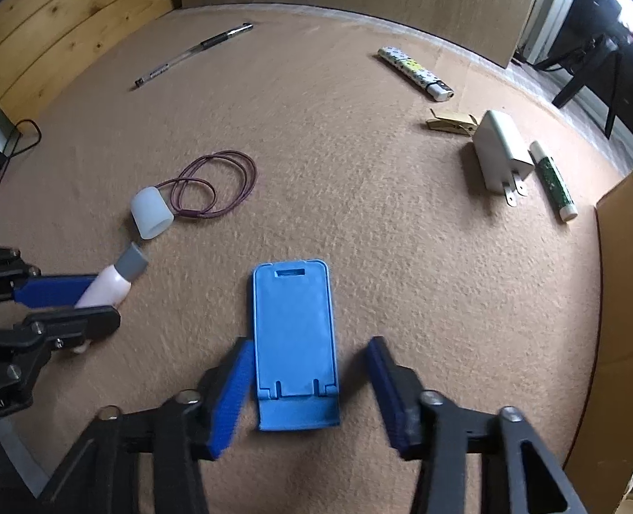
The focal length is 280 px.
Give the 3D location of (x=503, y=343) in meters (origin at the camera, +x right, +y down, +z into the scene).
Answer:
(0.102, 0.045, 0.122)

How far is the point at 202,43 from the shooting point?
0.22 m

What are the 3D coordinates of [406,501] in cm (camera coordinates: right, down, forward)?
(4.6, 11.9, 9.3)

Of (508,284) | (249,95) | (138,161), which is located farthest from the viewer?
(249,95)

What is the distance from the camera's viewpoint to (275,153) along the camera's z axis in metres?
0.17

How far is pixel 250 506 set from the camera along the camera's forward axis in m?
0.09

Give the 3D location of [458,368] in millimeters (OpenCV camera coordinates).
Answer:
(71, 54, 118)

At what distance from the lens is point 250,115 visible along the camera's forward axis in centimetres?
17.9

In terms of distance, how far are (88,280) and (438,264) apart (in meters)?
0.19

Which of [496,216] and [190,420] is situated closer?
[190,420]

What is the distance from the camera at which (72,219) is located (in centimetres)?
15.2

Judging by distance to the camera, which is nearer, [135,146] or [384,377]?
[384,377]

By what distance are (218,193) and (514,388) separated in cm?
20.2

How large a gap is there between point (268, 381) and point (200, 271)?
66 millimetres

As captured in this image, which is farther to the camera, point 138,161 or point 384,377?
point 138,161

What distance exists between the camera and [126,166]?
167 mm

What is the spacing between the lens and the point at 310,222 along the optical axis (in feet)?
0.48

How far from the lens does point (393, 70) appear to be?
0.20 metres

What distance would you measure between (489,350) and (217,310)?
0.14 m

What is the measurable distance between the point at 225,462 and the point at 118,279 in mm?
106

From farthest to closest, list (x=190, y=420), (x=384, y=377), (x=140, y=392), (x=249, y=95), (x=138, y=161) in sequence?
(x=249, y=95), (x=138, y=161), (x=140, y=392), (x=384, y=377), (x=190, y=420)

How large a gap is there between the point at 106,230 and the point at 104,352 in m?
0.08

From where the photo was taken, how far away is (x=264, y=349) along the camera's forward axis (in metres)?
0.12
